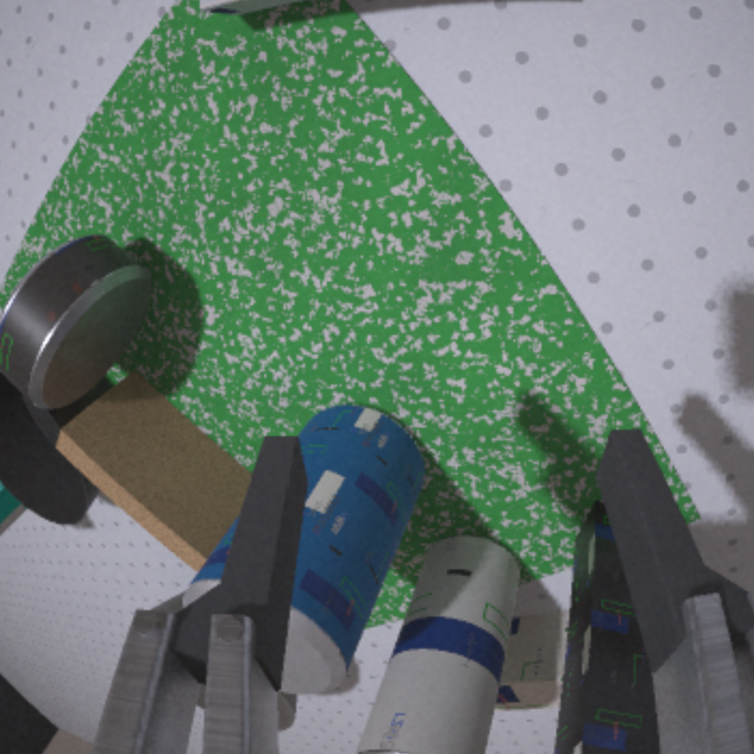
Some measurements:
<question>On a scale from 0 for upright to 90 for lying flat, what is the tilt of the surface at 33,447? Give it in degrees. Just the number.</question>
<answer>12</answer>
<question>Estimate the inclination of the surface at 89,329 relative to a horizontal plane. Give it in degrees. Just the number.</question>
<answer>90</answer>
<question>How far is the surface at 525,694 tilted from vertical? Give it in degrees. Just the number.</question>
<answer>90</answer>
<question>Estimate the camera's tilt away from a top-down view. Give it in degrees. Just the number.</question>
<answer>35</answer>
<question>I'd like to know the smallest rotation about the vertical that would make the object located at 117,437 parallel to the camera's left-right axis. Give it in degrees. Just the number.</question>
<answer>38</answer>
